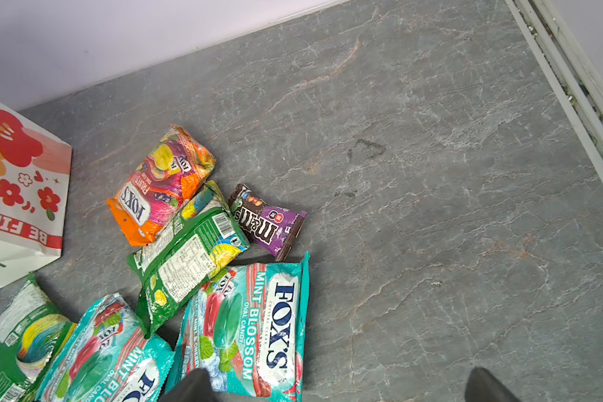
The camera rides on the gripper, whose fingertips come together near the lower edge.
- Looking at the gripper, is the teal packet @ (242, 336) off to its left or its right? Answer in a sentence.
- To grasp the teal packet @ (242, 336), the jaws have to slide left.
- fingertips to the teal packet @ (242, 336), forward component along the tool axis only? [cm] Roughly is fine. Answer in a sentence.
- The forward offset of the teal packet @ (242, 336) from the gripper's fingertips along the gripper's pointing direction is 15 cm.
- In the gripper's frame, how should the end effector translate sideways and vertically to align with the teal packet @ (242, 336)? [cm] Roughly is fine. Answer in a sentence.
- Aligning the claw with the teal packet @ (242, 336) in the end effector's frame takes 9 cm to the left and 15 cm down.
